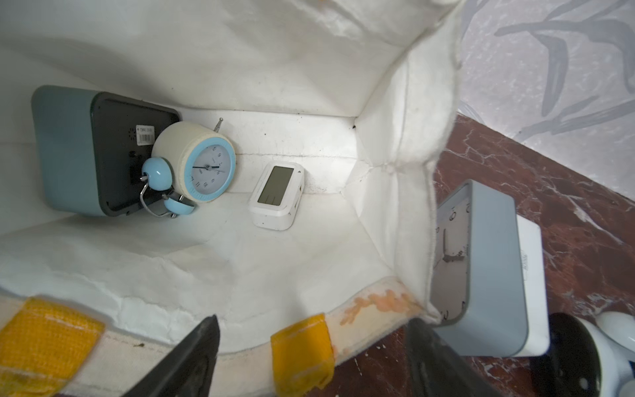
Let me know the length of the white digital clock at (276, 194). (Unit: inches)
3.5

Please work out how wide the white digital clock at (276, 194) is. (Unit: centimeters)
5.7

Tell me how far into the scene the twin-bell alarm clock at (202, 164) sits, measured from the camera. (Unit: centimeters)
25.3

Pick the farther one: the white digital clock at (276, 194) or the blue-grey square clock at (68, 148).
white digital clock

